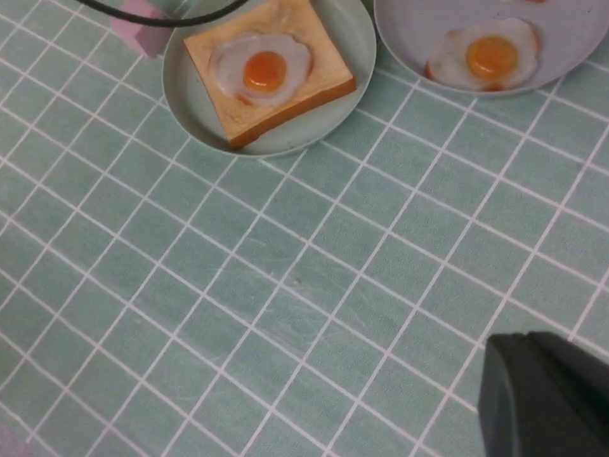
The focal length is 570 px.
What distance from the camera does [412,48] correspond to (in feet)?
1.67

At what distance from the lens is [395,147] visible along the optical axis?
0.49 meters

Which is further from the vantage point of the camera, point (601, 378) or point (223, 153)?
point (223, 153)

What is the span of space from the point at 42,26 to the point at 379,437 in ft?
1.80

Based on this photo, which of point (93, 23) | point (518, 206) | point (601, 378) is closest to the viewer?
point (601, 378)

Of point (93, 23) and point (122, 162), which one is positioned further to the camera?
point (93, 23)

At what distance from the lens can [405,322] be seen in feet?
1.41

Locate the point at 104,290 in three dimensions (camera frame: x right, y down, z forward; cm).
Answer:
(-17.3, 5.4, 49.5)

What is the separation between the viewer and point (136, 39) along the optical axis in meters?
0.54

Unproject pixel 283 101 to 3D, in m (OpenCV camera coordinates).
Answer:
(-0.018, -0.107, 0.489)

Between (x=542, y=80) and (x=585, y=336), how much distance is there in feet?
0.66

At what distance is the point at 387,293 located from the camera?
1.450ft

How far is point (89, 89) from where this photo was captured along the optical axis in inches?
22.94

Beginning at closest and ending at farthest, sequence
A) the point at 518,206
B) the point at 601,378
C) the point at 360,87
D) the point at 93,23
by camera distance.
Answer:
the point at 601,378 < the point at 518,206 < the point at 360,87 < the point at 93,23

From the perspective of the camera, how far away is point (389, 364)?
422mm

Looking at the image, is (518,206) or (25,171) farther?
(25,171)

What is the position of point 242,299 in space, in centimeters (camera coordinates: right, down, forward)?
(-5.1, 5.8, 46.6)

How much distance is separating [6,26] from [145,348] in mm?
421

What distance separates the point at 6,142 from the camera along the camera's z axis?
0.58m

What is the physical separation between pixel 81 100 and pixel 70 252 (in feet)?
0.54

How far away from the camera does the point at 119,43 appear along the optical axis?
1.963 feet

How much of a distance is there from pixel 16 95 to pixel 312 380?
43.2 centimetres

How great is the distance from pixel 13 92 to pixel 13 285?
0.22 metres
